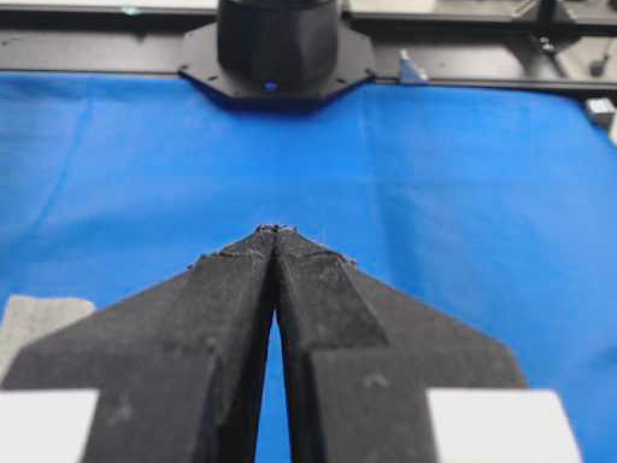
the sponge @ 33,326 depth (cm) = 46.0
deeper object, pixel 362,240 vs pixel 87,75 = pixel 87,75
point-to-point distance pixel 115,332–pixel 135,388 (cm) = 1.2
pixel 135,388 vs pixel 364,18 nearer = pixel 135,388
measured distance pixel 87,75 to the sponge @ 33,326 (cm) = 41.0
